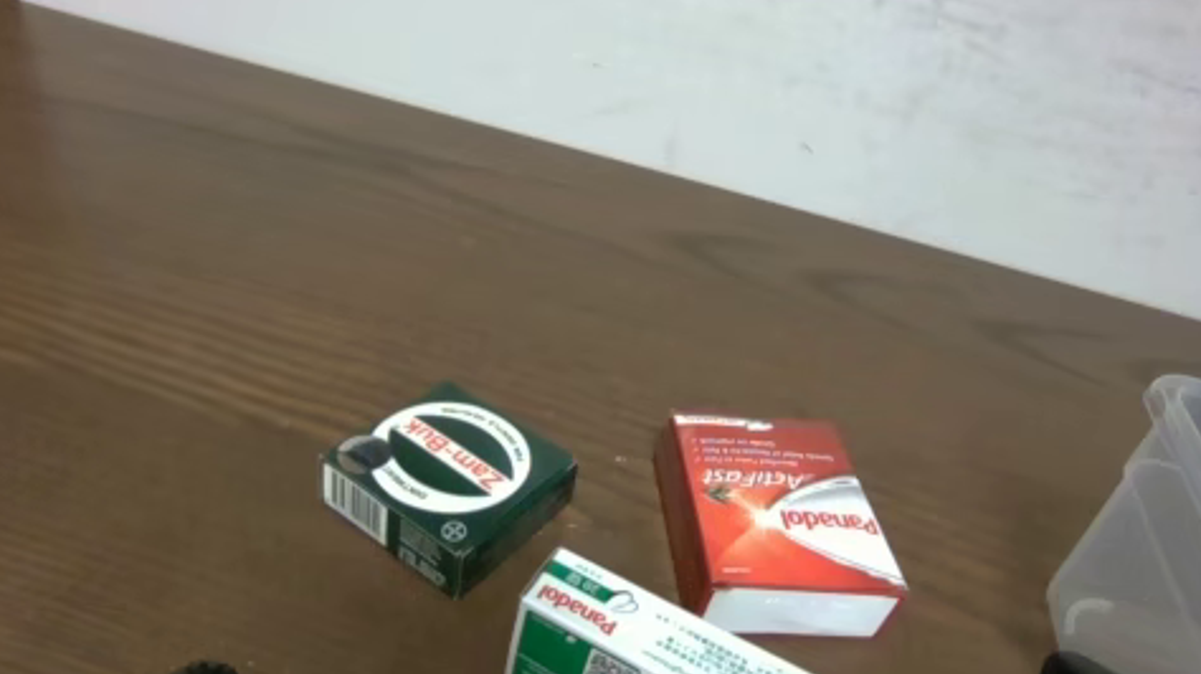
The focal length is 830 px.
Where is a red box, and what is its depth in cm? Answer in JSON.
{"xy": [779, 546], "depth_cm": 28.2}
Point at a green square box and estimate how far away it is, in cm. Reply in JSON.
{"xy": [447, 482], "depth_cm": 27.9}
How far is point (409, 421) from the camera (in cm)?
29.7
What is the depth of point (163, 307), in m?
0.37
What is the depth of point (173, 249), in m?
0.40
